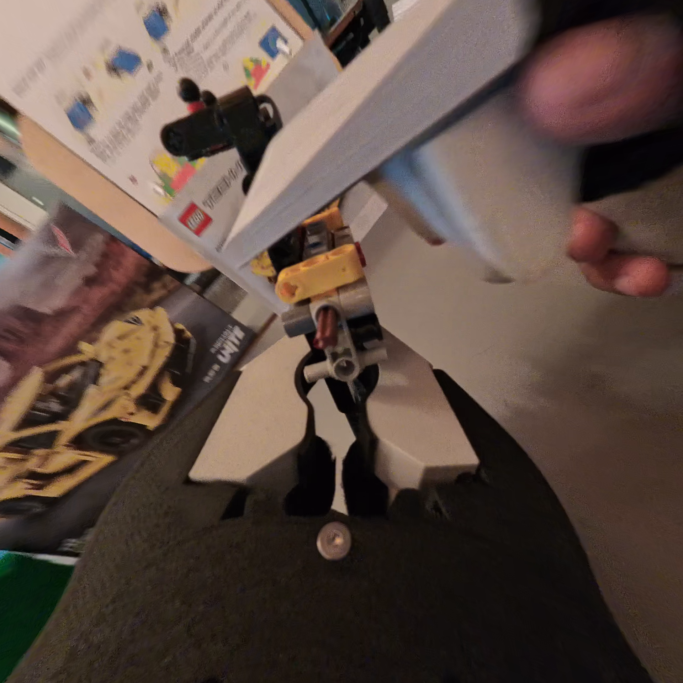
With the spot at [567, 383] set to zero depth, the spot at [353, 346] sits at -3.2 inches.
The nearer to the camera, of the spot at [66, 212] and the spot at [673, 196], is the spot at [673, 196].
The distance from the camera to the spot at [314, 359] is 4.0 inches.
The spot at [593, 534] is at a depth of 4.9 inches.
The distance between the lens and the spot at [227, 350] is 17.1 inches.
